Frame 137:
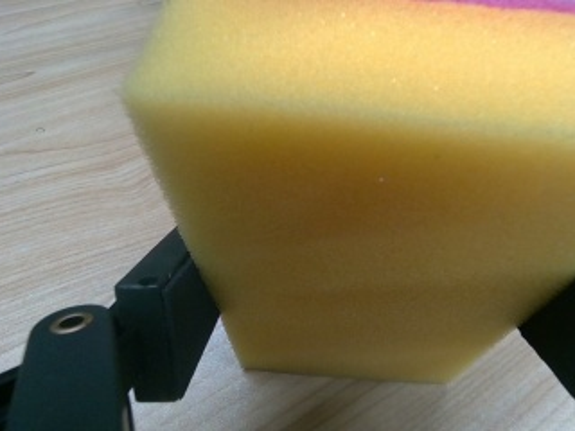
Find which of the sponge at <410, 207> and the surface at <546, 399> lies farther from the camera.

From the camera's viewpoint, the farther of the sponge at <410, 207> and the surface at <546, 399> is the surface at <546, 399>.

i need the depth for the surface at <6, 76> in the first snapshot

The distance from the camera to the surface at <6, 76> in the first snapshot is 22.5 cm.

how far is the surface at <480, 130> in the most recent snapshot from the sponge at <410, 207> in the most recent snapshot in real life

The Euclidean distance from the sponge at <410, 207> in the most recent snapshot to the surface at <480, 130> in the most recent snapshot measures 1.3 cm.

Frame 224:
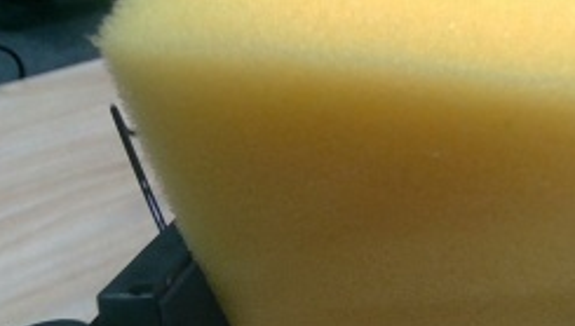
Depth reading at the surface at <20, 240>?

By my estimate, the surface at <20, 240> is 26.1 cm from the camera.

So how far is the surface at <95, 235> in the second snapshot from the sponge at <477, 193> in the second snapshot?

The vector from the surface at <95, 235> in the second snapshot to the sponge at <477, 193> in the second snapshot has a length of 24.3 cm.

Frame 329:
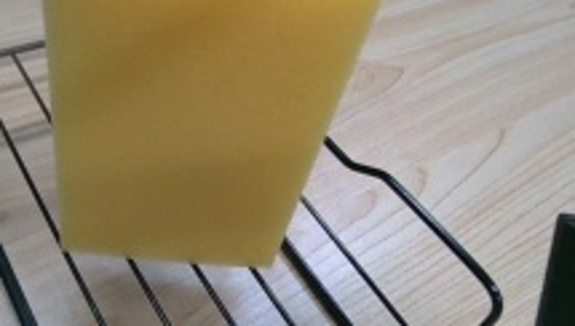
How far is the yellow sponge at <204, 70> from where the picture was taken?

In this image, the depth of the yellow sponge at <204, 70> is roughly 13.1 cm.

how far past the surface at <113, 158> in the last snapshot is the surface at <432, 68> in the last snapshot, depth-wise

The additional distance from the camera to the surface at <432, 68> in the last snapshot, beyond the surface at <113, 158> in the last snapshot, is 20.7 cm.

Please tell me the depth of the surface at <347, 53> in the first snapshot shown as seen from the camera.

The distance between the lens and the surface at <347, 53> in the first snapshot shown is 3.9 cm.

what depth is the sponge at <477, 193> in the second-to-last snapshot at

The z-distance from the camera to the sponge at <477, 193> in the second-to-last snapshot is 4.5 cm.

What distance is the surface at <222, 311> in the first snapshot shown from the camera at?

The surface at <222, 311> in the first snapshot shown is at a depth of 8.3 cm.

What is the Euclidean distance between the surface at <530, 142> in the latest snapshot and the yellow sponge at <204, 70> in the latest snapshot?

The distance separating the surface at <530, 142> in the latest snapshot and the yellow sponge at <204, 70> in the latest snapshot is roughly 24.7 cm.

